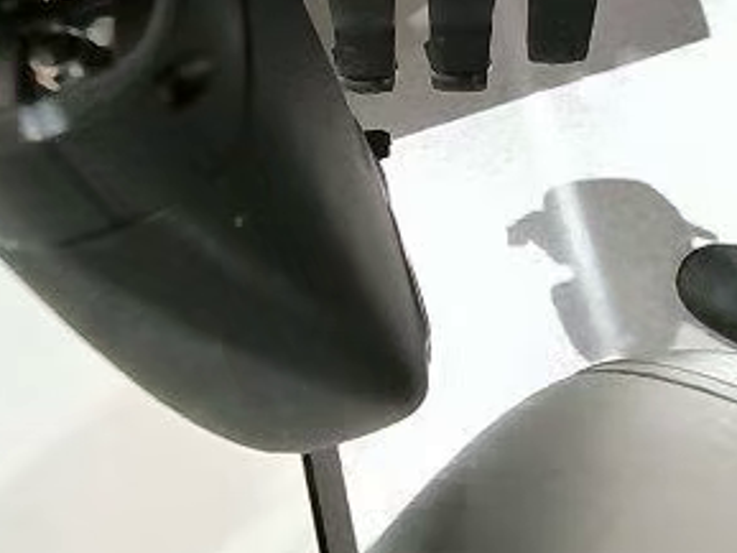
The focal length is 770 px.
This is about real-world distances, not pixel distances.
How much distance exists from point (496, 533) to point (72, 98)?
0.047m

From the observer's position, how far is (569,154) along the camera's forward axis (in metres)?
0.659

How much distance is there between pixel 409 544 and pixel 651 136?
620 millimetres

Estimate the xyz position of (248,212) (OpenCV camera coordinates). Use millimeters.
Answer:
(-10, -5, 62)

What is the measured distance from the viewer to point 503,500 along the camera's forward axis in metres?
0.073

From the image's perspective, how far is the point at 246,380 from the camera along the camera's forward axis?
0.076 metres

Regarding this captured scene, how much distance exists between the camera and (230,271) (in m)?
0.065

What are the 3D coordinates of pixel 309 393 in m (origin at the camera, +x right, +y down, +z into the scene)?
(-0.006, 0.012, 0.080)

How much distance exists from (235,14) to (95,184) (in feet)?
0.053

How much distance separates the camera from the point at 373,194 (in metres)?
0.079

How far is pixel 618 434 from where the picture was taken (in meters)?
0.104

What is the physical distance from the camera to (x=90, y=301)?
66 millimetres

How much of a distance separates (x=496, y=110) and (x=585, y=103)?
0.269 feet

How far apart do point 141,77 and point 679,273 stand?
23.15 inches

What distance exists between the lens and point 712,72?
60.5cm

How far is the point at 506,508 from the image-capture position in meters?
0.072

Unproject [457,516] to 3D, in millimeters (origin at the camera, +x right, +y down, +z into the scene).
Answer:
(8, 20, 68)

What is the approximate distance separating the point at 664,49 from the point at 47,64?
647mm
